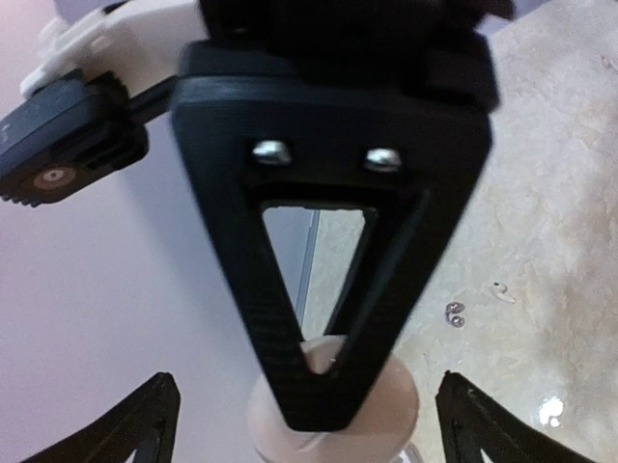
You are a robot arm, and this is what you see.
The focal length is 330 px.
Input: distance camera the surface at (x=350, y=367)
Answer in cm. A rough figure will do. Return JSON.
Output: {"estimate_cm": 7}
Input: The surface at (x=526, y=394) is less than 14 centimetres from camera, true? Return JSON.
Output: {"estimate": false}
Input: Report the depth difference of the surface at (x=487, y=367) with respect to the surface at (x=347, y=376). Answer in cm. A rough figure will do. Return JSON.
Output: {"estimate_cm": 22}
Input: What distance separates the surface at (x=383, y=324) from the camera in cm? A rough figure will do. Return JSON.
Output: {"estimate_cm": 7}
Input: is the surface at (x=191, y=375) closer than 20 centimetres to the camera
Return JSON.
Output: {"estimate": false}
